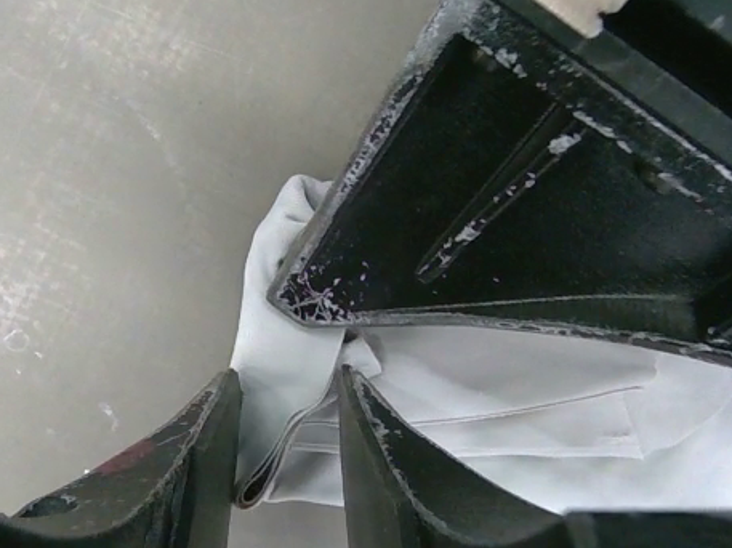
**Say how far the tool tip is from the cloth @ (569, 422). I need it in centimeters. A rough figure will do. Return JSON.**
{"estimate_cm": 8}

